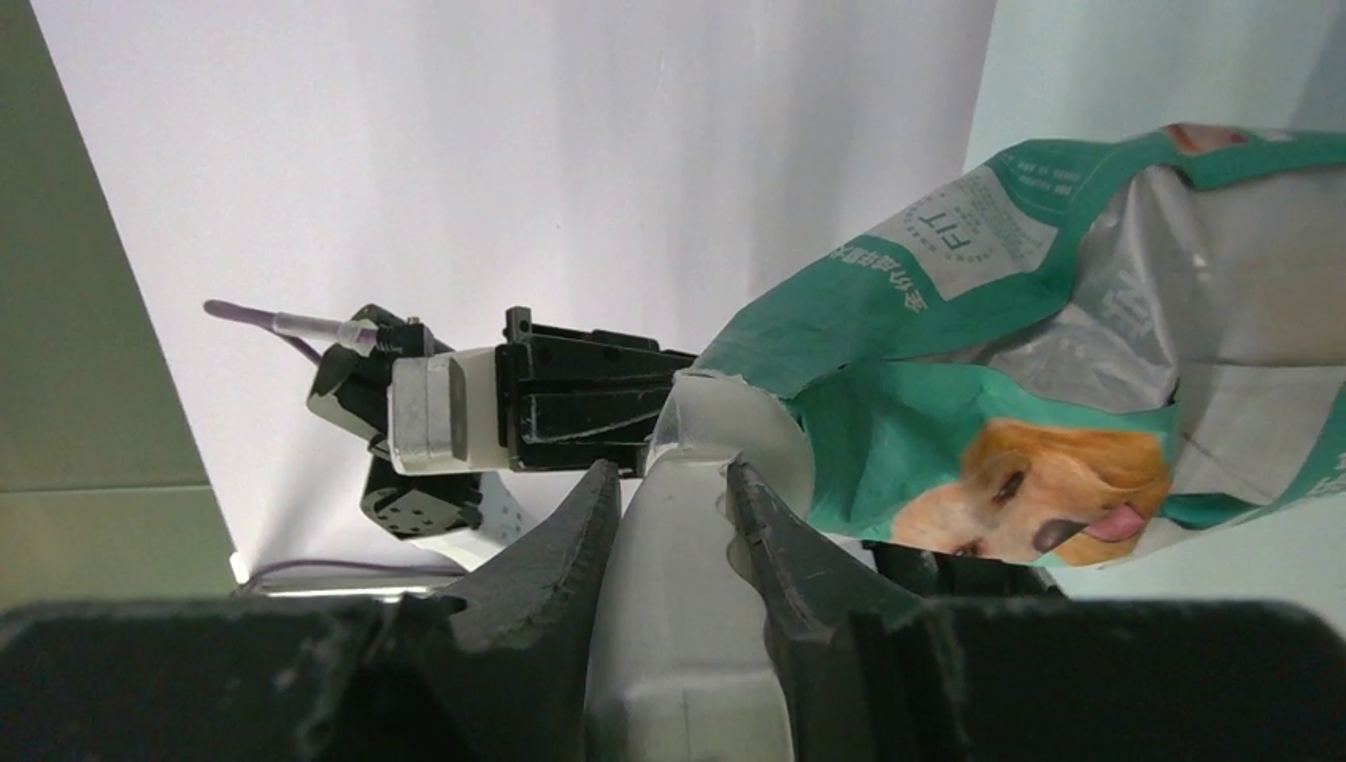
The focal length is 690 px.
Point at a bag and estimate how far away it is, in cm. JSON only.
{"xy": [1049, 364], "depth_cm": 24.6}
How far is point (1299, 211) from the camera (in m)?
0.24
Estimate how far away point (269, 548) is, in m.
0.97
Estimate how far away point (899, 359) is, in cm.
24.1
